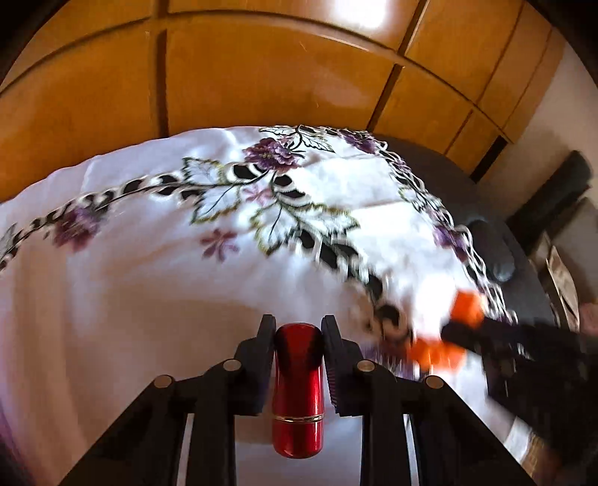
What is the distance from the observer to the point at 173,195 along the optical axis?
0.555 ft

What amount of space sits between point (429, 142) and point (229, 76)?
53.5 cm

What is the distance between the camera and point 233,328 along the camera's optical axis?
13.0 centimetres

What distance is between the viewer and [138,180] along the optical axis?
0.17 m

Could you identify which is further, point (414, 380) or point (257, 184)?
point (257, 184)

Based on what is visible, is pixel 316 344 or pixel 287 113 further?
pixel 287 113

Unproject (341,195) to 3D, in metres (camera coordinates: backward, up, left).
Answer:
(-0.217, 0.064, -0.043)

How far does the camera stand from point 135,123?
0.694ft

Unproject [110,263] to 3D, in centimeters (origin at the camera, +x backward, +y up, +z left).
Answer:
(-12.5, -0.1, 13.5)

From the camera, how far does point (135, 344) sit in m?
0.11

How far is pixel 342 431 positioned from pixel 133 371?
0.419 ft

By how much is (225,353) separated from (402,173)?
306 mm

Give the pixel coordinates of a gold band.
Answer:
(299,420)

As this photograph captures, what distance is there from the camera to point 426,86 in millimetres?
329

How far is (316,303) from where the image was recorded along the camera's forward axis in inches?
6.00

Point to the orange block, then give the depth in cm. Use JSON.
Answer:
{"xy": [467, 308], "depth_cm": 12.1}

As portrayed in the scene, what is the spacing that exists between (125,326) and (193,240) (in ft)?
0.25

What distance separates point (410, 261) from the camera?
194mm

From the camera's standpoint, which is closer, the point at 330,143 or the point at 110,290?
the point at 110,290
